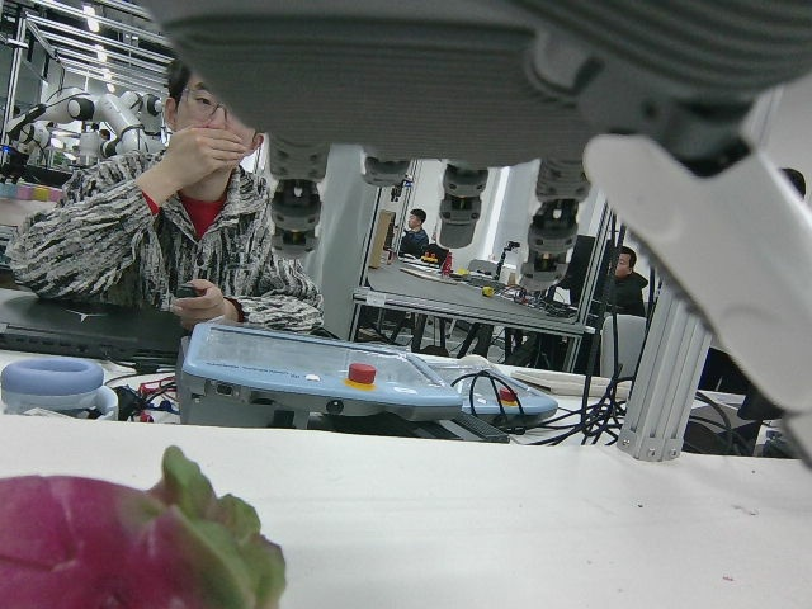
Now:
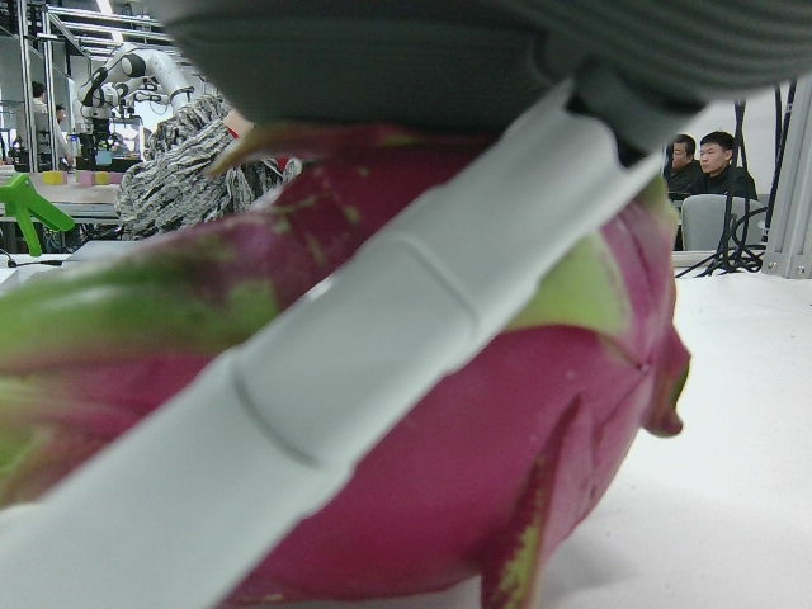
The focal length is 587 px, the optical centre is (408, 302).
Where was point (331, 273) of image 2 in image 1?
out of view
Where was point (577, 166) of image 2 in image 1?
out of view
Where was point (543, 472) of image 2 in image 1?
out of view
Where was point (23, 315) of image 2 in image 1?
out of view
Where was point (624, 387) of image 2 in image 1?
out of view
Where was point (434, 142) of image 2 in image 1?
out of view
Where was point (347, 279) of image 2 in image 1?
out of view
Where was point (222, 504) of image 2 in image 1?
out of view
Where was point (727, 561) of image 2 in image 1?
out of view
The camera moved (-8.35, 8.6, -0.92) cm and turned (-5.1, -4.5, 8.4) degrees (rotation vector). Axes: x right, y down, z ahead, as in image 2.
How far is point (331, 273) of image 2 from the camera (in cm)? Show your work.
Match in image 1: out of view, so can't triangulate
Depth ≈ 9.3 cm
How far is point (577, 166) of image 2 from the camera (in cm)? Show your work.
Match in image 1: out of view, so can't triangulate
Depth ≈ 7.3 cm
